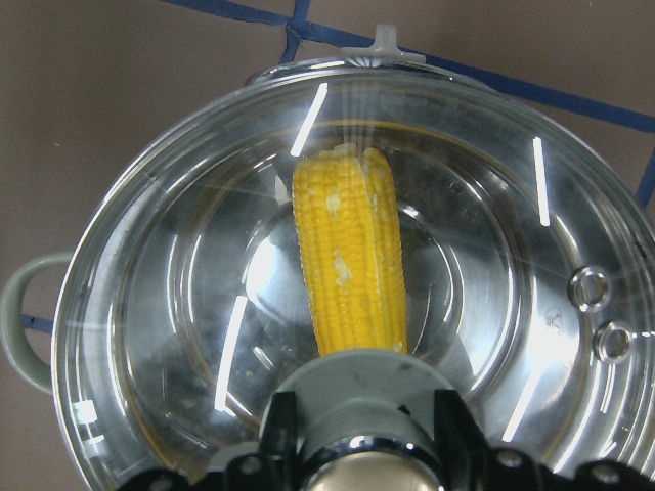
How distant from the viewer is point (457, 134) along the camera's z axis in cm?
18.1

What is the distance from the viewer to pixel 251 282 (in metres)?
0.28

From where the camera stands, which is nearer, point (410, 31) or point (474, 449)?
point (474, 449)

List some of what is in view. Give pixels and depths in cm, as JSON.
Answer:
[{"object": "corn", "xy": [348, 257], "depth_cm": 22.5}, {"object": "lid", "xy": [481, 257], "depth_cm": 26.0}]

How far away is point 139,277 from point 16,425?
0.24 metres

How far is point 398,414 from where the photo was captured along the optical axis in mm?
145

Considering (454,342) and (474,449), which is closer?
(474,449)

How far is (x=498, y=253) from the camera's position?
25.1 cm

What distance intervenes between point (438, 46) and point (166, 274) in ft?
0.68

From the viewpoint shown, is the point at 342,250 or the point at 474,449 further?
the point at 342,250

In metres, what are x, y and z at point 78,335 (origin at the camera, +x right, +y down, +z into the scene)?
(-0.105, 0.037, 0.199)

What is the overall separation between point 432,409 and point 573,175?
0.325ft

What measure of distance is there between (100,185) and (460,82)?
0.25 metres

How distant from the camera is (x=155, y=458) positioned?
0.22 metres

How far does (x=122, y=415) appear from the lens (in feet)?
0.71

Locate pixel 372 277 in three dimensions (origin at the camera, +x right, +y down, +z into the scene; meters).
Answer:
(0.020, 0.015, 0.228)

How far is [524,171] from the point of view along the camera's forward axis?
0.18 metres

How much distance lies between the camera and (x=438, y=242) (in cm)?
27.4
